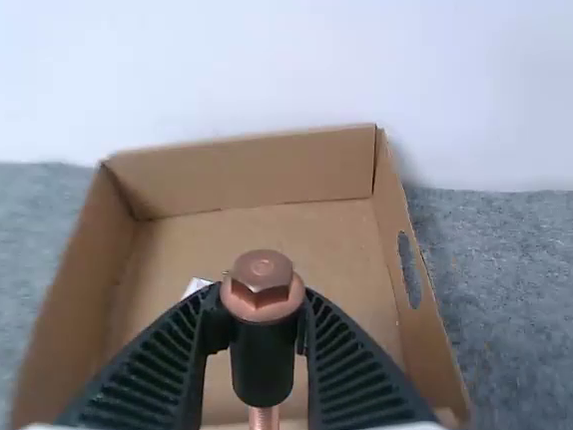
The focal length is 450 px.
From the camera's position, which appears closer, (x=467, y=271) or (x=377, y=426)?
(x=377, y=426)

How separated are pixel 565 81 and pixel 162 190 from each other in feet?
0.89

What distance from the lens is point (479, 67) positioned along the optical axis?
282 millimetres

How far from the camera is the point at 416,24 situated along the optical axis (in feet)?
0.88

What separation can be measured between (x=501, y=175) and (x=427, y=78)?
9.7cm

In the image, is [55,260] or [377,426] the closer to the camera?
[377,426]

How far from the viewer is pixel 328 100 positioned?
31.3 cm

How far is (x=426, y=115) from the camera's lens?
0.31 m

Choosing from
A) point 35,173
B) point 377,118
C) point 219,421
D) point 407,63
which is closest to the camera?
point 219,421

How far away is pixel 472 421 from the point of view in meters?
0.24

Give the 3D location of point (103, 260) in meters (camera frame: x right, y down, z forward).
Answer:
(-0.115, 0.029, 0.282)

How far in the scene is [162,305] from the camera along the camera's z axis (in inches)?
11.40

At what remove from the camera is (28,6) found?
29.6 cm

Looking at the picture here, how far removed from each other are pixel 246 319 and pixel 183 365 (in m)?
0.02

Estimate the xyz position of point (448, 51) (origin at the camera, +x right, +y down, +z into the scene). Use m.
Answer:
(0.097, -0.098, 0.277)

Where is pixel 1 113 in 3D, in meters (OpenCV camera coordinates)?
(-0.231, -0.083, 0.363)

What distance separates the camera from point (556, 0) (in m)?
0.25

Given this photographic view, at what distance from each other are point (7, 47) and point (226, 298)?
0.31 m

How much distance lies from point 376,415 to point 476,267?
23.9 centimetres

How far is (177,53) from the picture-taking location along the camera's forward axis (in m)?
0.30

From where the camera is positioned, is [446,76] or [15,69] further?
[15,69]

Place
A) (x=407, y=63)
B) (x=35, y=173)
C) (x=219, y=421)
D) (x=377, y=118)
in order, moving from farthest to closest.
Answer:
(x=35, y=173) > (x=377, y=118) > (x=407, y=63) > (x=219, y=421)

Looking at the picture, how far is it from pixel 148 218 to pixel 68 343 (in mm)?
126
